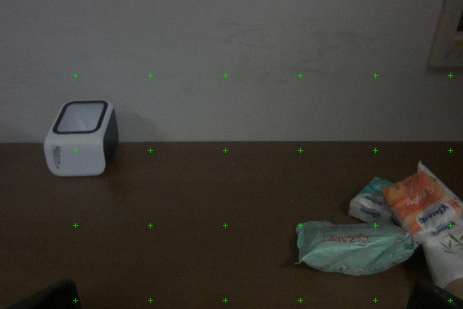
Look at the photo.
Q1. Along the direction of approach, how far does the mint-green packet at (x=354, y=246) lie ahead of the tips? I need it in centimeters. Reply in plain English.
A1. 18.8 cm in the pointing direction.

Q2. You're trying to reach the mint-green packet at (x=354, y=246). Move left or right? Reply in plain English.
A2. Right, that's it.

